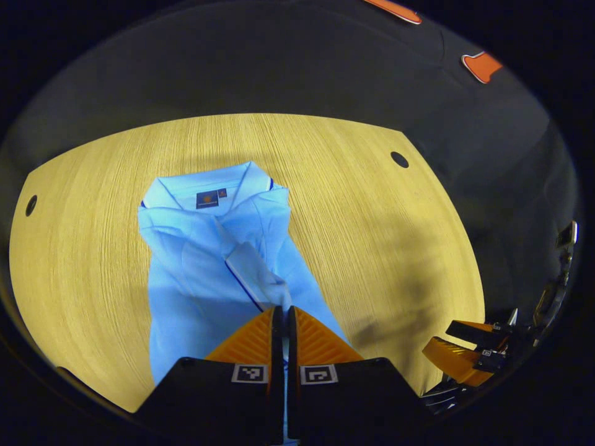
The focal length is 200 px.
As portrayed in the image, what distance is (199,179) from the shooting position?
238mm

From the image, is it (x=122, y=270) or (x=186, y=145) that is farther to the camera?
(x=186, y=145)

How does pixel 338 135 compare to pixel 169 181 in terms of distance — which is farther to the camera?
pixel 338 135

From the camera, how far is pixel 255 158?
0.958ft

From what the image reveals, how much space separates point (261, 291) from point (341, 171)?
258 millimetres

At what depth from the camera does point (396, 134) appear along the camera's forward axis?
0.473 metres

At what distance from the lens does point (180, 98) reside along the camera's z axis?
25.4cm

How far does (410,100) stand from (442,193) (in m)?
0.289

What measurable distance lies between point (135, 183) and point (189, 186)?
0.101 m

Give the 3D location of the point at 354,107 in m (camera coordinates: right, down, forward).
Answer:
(0.141, -0.317, 0.389)

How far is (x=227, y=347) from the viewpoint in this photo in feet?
0.266

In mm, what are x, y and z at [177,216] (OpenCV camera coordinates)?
(-137, -9, 198)

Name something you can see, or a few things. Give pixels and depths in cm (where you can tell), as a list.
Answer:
- wooden table (93,186)
- sleeve (259,272): 16.8 cm

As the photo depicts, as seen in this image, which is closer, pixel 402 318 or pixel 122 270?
pixel 122 270

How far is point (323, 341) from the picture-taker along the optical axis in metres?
0.092

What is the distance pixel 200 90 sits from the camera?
25.4 centimetres

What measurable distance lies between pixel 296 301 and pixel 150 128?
42.6 centimetres

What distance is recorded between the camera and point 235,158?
28.3 cm
